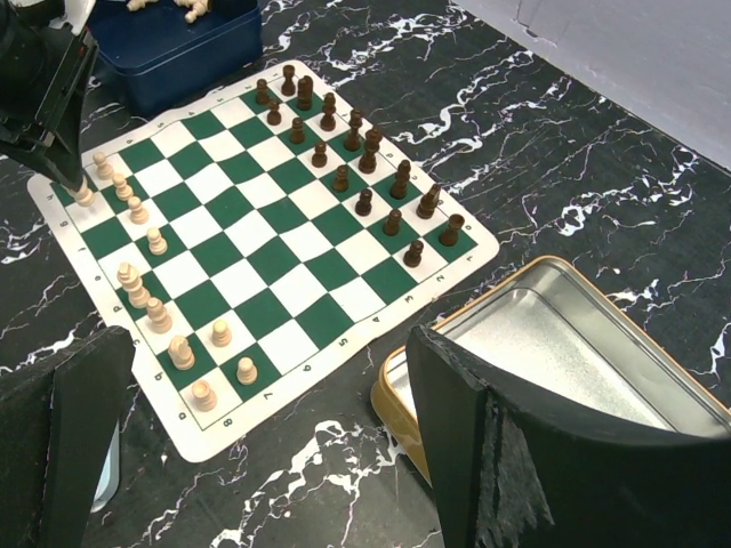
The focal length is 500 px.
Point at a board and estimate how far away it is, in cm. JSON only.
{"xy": [282, 265], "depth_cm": 44.3}
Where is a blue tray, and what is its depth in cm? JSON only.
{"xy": [165, 56], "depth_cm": 49.7}
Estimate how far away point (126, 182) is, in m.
0.467
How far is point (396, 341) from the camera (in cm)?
41.0
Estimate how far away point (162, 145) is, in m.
0.515
